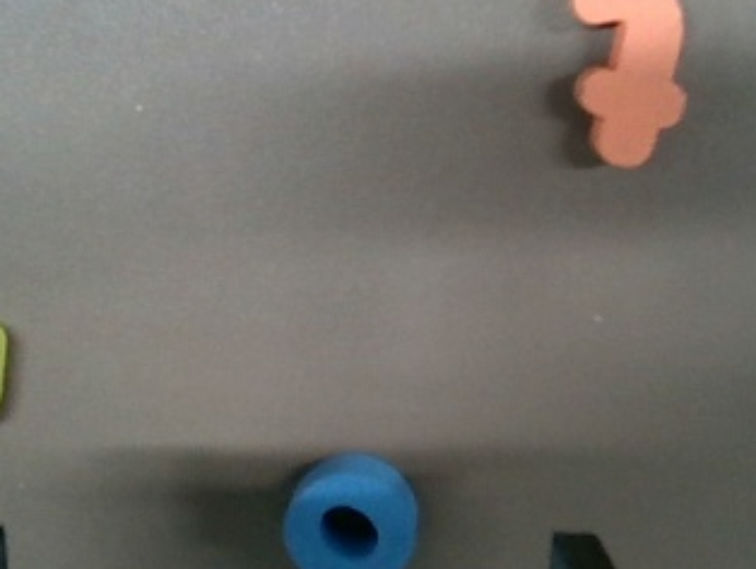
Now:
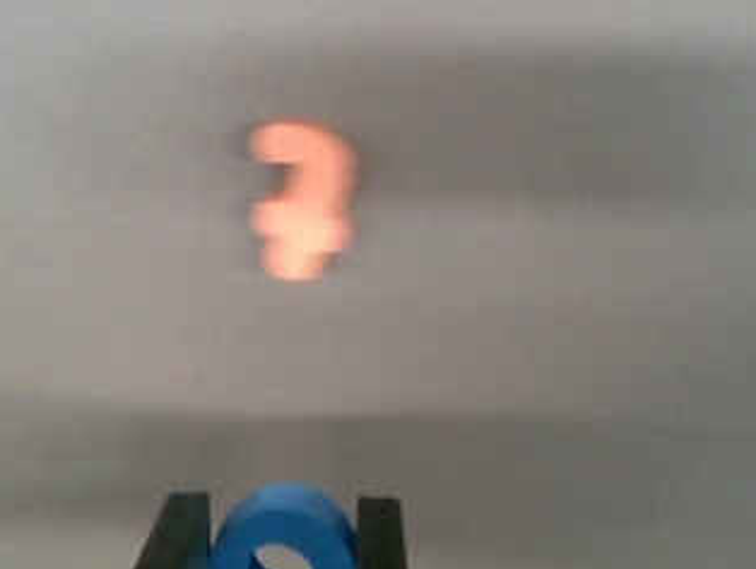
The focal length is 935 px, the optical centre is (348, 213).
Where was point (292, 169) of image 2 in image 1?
[618, 30]
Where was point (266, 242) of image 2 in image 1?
[594, 122]
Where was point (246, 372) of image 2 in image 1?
[569, 290]
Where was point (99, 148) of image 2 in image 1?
[382, 37]
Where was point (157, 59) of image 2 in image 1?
out of view
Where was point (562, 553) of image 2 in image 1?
out of view
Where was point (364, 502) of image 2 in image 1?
on the gripper
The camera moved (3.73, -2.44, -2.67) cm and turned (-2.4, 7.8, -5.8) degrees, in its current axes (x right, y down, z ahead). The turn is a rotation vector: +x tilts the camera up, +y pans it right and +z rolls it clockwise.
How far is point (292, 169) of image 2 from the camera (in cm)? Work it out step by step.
Match in image 1: (618, 30)
Lens distortion: small
Corrected for the turn = (618, 30) rotated by (2.4, -7.8, 5.8) degrees = (505, 17)
Disparity in x = 505 - 292 = 213 px
Pixels from centre = 505 - 348 = 157 px
Depth = (focal length × move right - pixels from centre × move ahead) / disparity = (935 × 3.73 - 157 × (-2.67)) / 213 = (3487.55 - (-419.19)) / 213 = 3906.74 / 213 = 18.3 cm
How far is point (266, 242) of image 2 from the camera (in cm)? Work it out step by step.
Match in image 1: (594, 122)
Lens distortion: small
Corrected for the turn = (594, 122) rotated by (2.4, -7.8, 5.8) degrees = (472, 104)
Disparity in x = 472 - 266 = 206 px
Pixels from centre = 472 - 348 = 124 px
Depth = (focal length × move right - pixels from centre × move ahead) / disparity = (935 × 3.73 - 124 × (-2.67)) / 206 = (3487.55 - (-331.08)) / 206 = 3818.63 / 206 = 18.5 cm
